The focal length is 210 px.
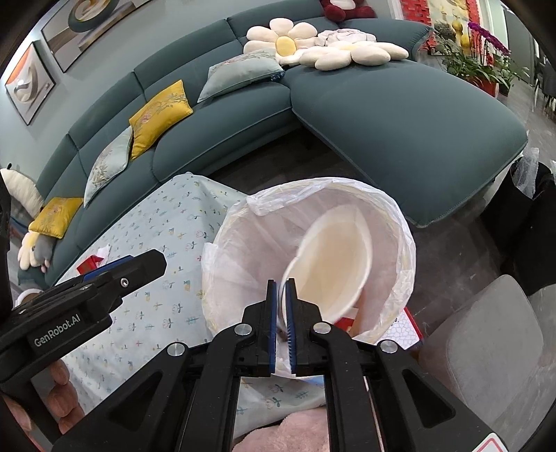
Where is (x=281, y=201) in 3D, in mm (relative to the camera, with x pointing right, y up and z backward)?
(3, 47, -310)

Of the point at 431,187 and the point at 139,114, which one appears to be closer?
the point at 431,187

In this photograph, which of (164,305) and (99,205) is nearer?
(164,305)

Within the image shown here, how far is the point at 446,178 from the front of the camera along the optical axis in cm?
33.4

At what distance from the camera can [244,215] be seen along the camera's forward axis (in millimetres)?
307

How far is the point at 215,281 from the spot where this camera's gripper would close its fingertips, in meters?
0.160

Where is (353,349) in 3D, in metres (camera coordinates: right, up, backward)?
(0.026, -0.041, -0.065)

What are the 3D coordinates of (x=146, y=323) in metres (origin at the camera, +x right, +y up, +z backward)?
(-0.221, -0.149, -0.285)

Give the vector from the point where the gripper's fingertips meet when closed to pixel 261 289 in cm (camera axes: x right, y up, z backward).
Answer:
(-3.3, -6.4, -25.1)

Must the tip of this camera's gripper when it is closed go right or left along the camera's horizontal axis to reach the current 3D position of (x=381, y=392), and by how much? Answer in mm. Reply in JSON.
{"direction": "right", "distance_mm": 34}

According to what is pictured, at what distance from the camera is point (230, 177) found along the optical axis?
1162 mm

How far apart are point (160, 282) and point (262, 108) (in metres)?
0.782

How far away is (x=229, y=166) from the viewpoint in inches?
47.72

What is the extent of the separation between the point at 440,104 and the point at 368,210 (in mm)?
499

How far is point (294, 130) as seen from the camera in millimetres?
958

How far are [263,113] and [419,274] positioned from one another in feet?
2.789

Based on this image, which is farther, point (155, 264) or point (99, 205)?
point (99, 205)

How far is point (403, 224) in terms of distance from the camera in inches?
8.39

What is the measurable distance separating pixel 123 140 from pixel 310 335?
1.397 metres

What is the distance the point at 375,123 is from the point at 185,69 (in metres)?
1.265

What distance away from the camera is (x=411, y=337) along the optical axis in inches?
13.68

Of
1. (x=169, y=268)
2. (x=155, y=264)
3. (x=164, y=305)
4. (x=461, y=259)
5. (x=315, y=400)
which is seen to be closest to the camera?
(x=155, y=264)

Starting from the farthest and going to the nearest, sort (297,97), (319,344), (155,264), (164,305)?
(297,97), (164,305), (155,264), (319,344)

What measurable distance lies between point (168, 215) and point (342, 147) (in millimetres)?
481

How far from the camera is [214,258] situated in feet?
0.907

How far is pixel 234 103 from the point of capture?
801mm

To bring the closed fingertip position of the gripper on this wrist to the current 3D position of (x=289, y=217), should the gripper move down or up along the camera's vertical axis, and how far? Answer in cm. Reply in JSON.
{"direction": "up", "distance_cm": 6.1}
